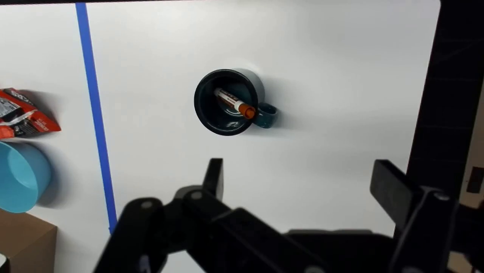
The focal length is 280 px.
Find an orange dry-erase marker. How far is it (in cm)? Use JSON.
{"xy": [229, 99], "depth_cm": 43.9}
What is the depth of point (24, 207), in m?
0.66
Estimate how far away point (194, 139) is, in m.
0.56
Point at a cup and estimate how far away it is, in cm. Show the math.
Location: (222, 120)
Edge pixels: (228, 69), (241, 132)
Apparent size = sqrt((241 - 228)^2 + (132 - 69)^2) = 64 px
Actual size ≈ 9.7 cm
Distance = focal length * actual size / apparent size = 280 * 9.7 / 64 = 42.4 cm
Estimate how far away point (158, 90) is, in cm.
54.1
